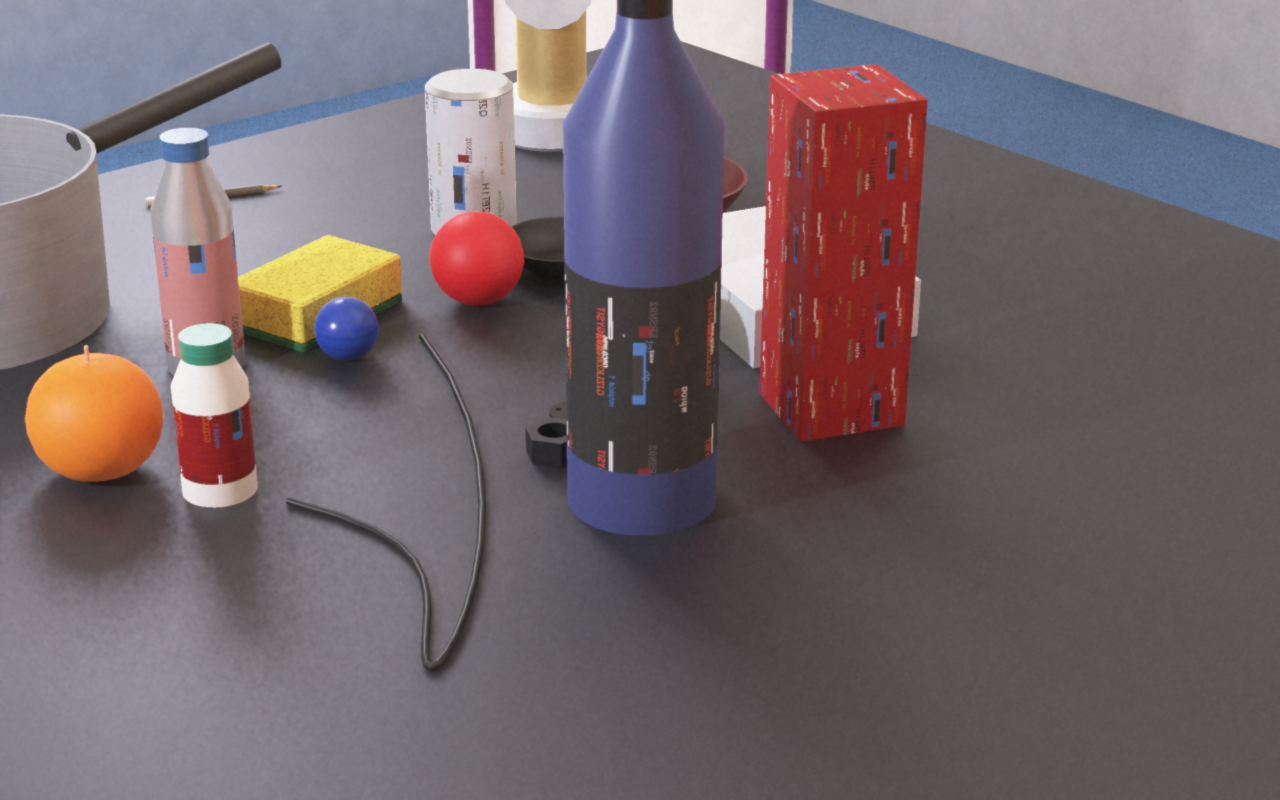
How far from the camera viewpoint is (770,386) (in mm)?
1328

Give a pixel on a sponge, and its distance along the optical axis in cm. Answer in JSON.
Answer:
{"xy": [313, 283], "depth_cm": 141.9}

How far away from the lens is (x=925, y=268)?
153.9 cm

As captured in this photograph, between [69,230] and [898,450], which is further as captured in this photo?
[69,230]

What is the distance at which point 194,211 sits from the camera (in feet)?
4.315

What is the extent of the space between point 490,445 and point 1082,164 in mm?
3192

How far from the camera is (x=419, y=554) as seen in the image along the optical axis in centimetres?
116.7

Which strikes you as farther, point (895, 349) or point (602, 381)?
point (895, 349)

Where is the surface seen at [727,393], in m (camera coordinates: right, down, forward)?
(0.057, -0.004, 1.351)

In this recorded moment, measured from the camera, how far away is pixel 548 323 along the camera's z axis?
57.03 inches

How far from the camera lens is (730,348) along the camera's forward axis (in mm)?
1413

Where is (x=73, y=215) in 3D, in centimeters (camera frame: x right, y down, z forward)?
(-37.9, -12.3, 138.3)

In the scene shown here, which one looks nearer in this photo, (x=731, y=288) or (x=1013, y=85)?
(x=731, y=288)

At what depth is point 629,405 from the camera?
115.0cm

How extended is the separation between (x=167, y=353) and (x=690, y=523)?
0.398 metres

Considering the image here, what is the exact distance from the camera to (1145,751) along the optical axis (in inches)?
39.55

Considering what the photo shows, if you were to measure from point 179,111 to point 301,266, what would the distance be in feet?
0.534

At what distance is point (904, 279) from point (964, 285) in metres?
0.260
